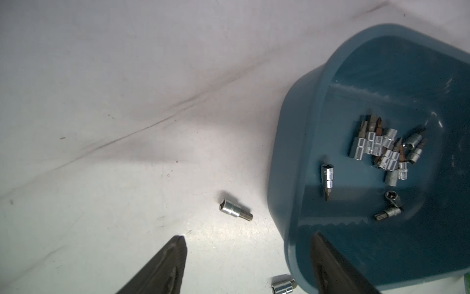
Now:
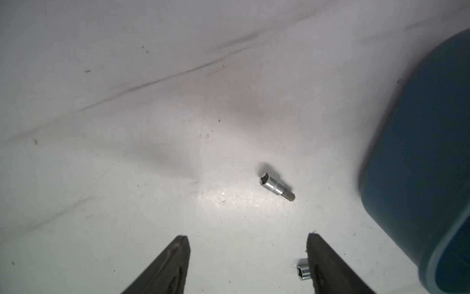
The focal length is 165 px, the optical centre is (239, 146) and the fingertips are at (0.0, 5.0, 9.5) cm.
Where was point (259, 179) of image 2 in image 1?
[218, 205]
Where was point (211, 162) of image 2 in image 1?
[174, 197]
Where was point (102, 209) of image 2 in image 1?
[73, 257]
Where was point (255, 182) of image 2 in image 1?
[216, 209]
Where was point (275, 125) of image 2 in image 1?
[225, 158]
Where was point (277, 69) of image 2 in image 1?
[218, 117]
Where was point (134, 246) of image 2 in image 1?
[105, 292]
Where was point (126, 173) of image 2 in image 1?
[96, 218]
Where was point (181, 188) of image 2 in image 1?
[149, 224]
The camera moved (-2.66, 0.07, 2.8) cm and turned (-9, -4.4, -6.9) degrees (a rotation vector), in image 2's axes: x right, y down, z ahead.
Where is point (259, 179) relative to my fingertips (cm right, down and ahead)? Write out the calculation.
In image 1: (218, 205)
Lens distortion: small
Without the rotation = (218, 205) rotated by (9, 4.4, 6.9) degrees = (226, 175)
Shift in x = 226 − 259 = -33 px
Pixels from centre = 226 − 239 = -13 px
Depth = (focal length × move right − pixels from centre × move ahead) ÷ shift = (165 × (-2.66) − (-13) × 2.8) ÷ (-33) = (-438.9 − (-36.4)) ÷ (-33) = -402.5 ÷ (-33) = 12.2 cm
Right of the camera = (x − centre x) × depth ÷ focal length = (259 − 239) × 12.2 ÷ 165 = 1.5 cm
Down from the camera = (y − centre y) × depth ÷ focal length = (179 − 146) × 12.2 ÷ 165 = 2.4 cm
From the fingertips = (right, down, depth) − fingertips = (1.5, 2.4, 12.2) − (0.0, 5.0, 9.5) = (1.5, -2.6, 2.7) cm
If I closed now, would that point be between the fingertips? no
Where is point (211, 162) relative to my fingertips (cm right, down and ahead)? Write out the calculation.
In image 1: (174, 197)
Lens distortion: small
Without the rotation = (174, 197) rotated by (9, 4.4, 6.9) degrees = (186, 162)
Shift in x = 186 − 211 = -25 px
Pixels from centre = 186 − 239 = -53 px
Depth = (focal length × move right − pixels from centre × move ahead) ÷ shift = (165 × (-2.66) − (-53) × 2.8) ÷ (-25) = (-438.9 − (-148.4)) ÷ (-25) = -290.5 ÷ (-25) = 11.6 cm
Right of the camera = (x − centre x) × depth ÷ focal length = (211 − 239) × 11.6 ÷ 165 = -2.0 cm
Down from the camera = (y − centre y) × depth ÷ focal length = (162 − 146) × 11.6 ÷ 165 = 1.1 cm
From the fingertips = (right, down, depth) − fingertips = (-2.0, 1.1, 11.6) − (0.0, 5.0, 9.5) = (-2.0, -3.9, 2.1) cm
If I closed now, would that point be between the fingertips? no
